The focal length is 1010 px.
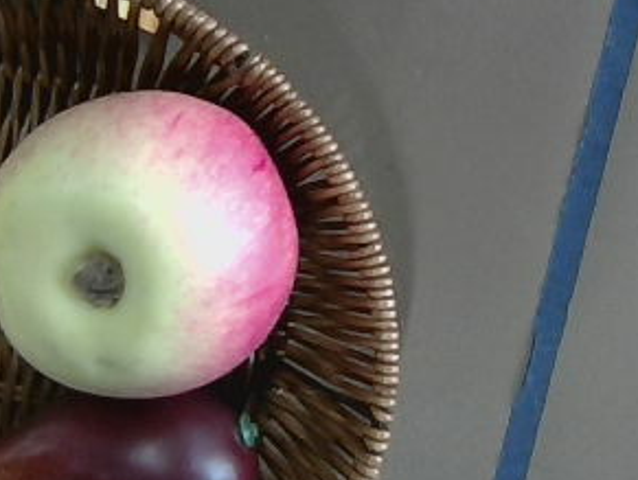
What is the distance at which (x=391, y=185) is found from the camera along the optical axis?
1.060ft

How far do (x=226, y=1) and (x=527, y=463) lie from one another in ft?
0.586

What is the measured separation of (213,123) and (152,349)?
5.9 cm

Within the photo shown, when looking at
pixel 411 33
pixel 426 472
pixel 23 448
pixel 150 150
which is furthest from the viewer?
pixel 426 472

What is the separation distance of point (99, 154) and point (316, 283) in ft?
0.270

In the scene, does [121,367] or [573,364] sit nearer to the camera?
[121,367]

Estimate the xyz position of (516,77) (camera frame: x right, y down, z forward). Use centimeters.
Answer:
(6.2, -5.1, 31.3)

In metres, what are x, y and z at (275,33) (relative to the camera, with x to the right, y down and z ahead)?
(-0.014, -0.065, 0.319)

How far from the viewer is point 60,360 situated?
26.2cm

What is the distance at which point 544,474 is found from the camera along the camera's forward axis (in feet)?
1.100

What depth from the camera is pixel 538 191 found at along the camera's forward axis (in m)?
0.319

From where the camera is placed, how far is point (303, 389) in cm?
32.1

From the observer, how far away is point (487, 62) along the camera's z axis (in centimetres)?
31.3

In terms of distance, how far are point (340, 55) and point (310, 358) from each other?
0.095 meters

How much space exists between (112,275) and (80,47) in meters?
0.088

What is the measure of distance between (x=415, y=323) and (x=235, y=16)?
0.372 ft

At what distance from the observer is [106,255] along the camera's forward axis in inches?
9.87

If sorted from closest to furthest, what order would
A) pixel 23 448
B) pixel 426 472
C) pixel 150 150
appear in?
pixel 150 150 → pixel 23 448 → pixel 426 472

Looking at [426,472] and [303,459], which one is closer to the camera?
[303,459]

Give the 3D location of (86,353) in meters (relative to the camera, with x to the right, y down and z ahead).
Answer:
(-0.056, 0.027, 0.259)

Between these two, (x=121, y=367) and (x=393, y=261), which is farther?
(x=393, y=261)

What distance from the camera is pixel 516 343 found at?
32.8cm

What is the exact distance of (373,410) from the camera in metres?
0.292
